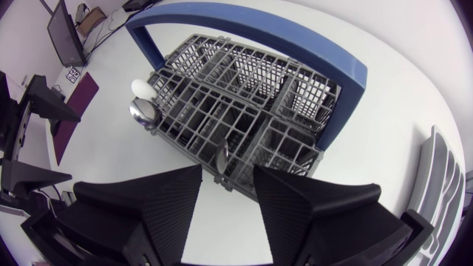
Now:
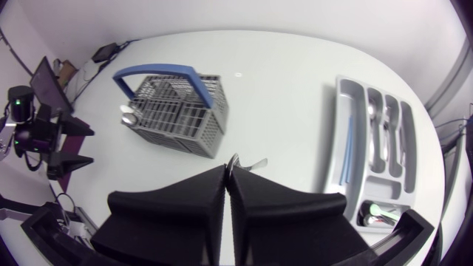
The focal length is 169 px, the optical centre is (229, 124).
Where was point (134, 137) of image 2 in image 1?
hidden
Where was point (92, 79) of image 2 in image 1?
[117, 29]
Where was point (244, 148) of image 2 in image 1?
hidden
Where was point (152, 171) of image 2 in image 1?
hidden
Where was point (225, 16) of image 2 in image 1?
out of view
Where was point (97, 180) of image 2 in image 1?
[94, 166]
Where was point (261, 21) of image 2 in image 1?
[353, 12]
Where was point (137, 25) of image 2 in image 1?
out of view
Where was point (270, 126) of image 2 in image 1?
[360, 170]
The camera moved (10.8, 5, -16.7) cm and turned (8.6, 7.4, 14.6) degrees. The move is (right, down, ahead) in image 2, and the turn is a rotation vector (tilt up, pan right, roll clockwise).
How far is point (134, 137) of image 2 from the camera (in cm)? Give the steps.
Match in image 1: hidden, so can't triangulate
Depth by eye ≈ 46.2 cm
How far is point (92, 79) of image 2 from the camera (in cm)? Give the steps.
Match in image 1: (117, 29)
Lens distortion: too large to triangulate
Depth by eye ≈ 75.4 cm
